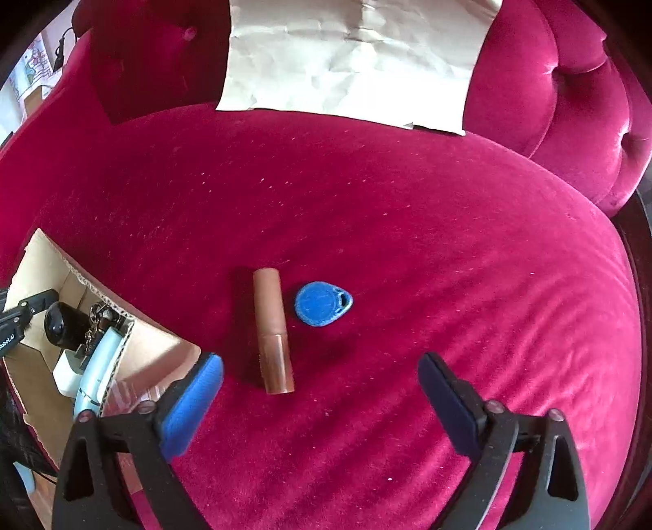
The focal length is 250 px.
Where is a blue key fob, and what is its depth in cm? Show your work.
Pixel: (321, 304)
Endpoints: (296, 292), (343, 315)
Size in the image = sqrt((343 - 296)**2 + (315 - 292)**2) = 52 px
Real size ~ 3.1 cm
Distance from the camera = focal length * real size / size in the image = 250 * 3.1 / 52 = 14.9 cm
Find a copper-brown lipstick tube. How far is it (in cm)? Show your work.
Pixel: (273, 330)
Endpoints: (256, 333), (286, 329)
Size in the image = sqrt((286 - 256)**2 + (333 - 329)**2) = 30 px
Real size ~ 1.7 cm
Distance from the camera = focal length * real size / size in the image = 250 * 1.7 / 30 = 14.2 cm
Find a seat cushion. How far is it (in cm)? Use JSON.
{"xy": [448, 244], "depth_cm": 16.6}
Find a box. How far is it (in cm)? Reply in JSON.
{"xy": [142, 347], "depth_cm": 8.8}
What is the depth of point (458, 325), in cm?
14.4
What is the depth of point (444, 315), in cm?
14.7
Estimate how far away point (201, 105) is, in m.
0.270
